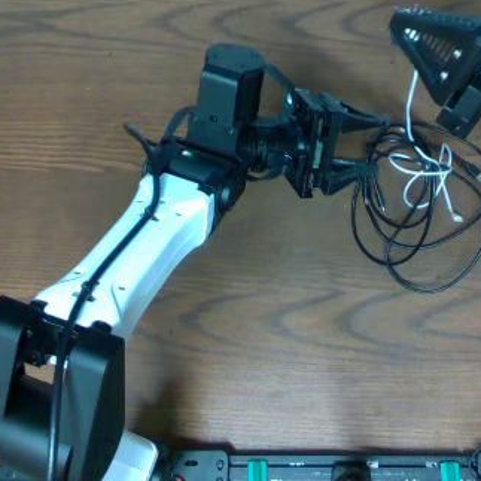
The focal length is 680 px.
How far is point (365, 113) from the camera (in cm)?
73.0
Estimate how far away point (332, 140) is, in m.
0.686
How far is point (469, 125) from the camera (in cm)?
52.2
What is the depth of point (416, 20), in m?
0.540
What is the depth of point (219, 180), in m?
0.589
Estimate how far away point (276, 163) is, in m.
0.686
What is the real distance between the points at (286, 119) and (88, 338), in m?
0.338
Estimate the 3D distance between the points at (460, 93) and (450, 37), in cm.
4.5
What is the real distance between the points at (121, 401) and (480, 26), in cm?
38.8
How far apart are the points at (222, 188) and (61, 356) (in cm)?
20.4
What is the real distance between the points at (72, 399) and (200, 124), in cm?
28.8
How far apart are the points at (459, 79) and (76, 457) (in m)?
0.388
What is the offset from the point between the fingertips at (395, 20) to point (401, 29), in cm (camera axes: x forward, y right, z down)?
-0.5, 0.4, 0.9
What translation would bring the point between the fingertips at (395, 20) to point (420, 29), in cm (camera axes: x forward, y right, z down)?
-1.5, 1.8, 1.1
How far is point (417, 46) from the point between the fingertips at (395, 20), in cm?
2.8
